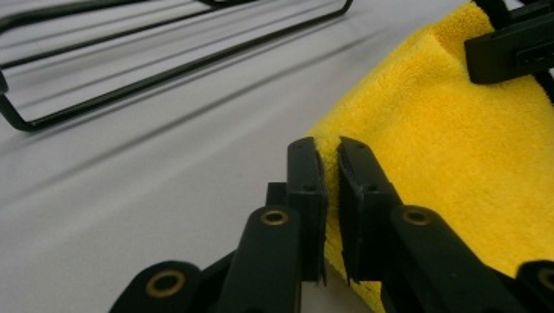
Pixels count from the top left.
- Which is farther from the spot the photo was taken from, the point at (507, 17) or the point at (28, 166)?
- the point at (507, 17)
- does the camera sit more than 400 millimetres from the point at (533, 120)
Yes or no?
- no
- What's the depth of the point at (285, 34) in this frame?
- about 201 millimetres
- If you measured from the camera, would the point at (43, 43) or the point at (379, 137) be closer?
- the point at (379, 137)
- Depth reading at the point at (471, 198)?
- about 131 millimetres
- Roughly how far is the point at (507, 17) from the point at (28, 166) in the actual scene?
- about 212 millimetres
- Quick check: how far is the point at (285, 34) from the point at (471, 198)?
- about 137 millimetres
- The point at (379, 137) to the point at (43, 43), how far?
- about 160 millimetres
